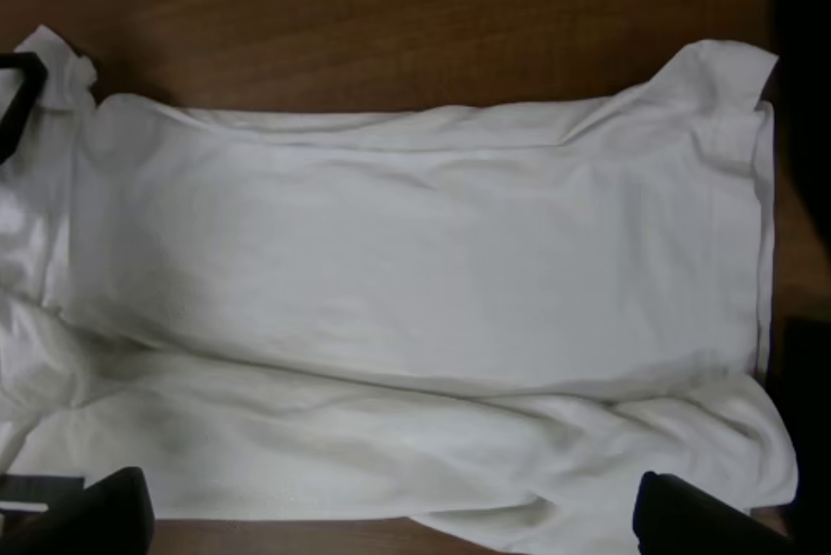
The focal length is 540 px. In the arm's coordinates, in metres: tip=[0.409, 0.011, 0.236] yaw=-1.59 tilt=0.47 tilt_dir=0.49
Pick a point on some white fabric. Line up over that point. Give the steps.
White fabric: at (204, 282)
Where the gripper would land: (503, 347)
Offset right in the image ≈ -0.215 m
Offset up in the image ≈ 0.041 m
Image right, in the arm's axes = (cos(yaw), sin(yaw)) = (cos(-1.59), sin(-1.59)) = (-0.019, -1.000)
Image up, in the arm's axes = (-sin(yaw), cos(yaw)) = (1.000, -0.019)
Move = offset right × image right + offset up × image up = -0.215 × (-0.019, -1.000) + 0.041 × (1.000, -0.019) = (0.045, 0.214) m
Target = tip + move = (0.409, 0.011) + (0.045, 0.214) = (0.454, 0.225) m
Distance to move = √(0.045² + 0.214²) = 0.219 m
Lined up to begin with (within 0.02 m)? 0.219 ≥ 0.02, so no
